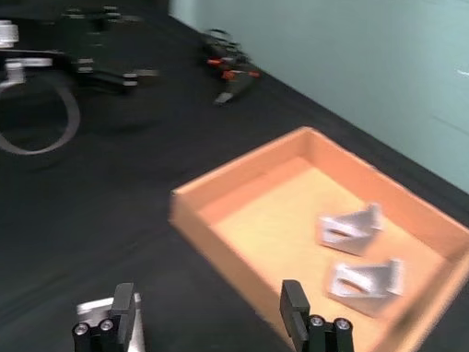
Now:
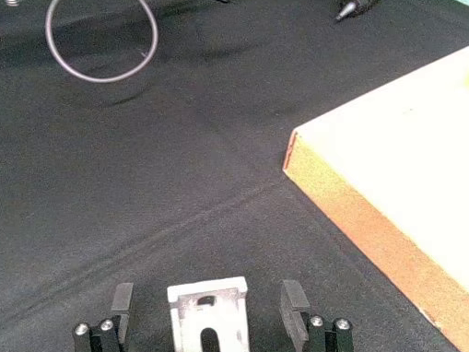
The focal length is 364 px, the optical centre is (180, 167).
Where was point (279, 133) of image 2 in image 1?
[171, 192]
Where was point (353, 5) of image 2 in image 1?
[228, 94]
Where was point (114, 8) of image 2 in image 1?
[40, 88]
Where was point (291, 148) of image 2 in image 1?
[176, 204]
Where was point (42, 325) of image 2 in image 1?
out of view
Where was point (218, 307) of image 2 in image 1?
hidden
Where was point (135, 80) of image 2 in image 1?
[59, 150]
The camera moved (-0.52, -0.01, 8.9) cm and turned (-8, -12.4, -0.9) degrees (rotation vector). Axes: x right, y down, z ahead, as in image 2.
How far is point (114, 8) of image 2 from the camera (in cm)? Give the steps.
Same point in image 1: (40, 88)
Lens distortion: small
Without the rotation = (40, 88) rotated by (8, 12.4, 0.9) degrees = (123, 37)
Parallax in y = 37 − 8 = 29 px
Pixels from centre = 37 − 167 = -130 px
Depth = (focal length × move down − pixels from centre × move ahead) ÷ parallax = (364 × (-0.01) − (-130) × 8.9) ÷ 29 = (-3.64 − (-1157)) ÷ 29 = 1153.36 ÷ 29 = 39.8 cm
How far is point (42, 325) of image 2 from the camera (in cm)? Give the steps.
Same point in image 1: out of view, so can't triangulate
Depth by eye ≈ 19.2 cm
